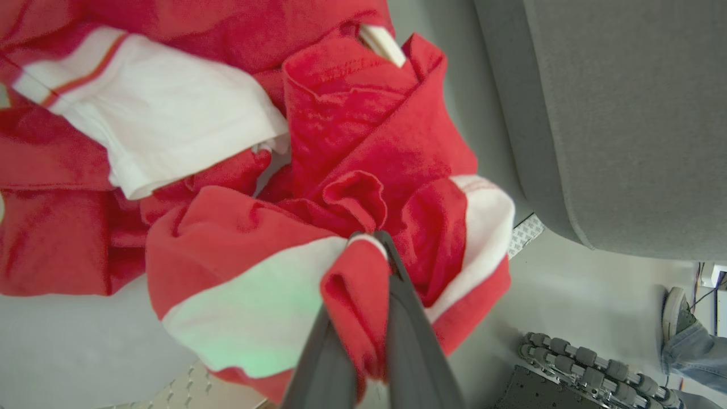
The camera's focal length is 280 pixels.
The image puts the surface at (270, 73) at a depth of fifteen centimetres.
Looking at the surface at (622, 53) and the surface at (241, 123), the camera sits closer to the surface at (241, 123).
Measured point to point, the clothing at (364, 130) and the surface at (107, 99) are twelve centimetres apart.
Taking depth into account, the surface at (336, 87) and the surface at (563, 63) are twenty-seven centimetres apart.
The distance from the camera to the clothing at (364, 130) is fourteen centimetres.
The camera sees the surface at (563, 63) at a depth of twenty-seven centimetres.
